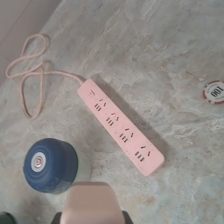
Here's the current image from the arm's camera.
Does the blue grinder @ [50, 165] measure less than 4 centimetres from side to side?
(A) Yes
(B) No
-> B
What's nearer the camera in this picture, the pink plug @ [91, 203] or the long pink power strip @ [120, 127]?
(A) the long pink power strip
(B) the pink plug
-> B
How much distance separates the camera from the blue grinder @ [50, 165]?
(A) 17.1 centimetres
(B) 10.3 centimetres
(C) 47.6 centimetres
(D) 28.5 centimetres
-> D
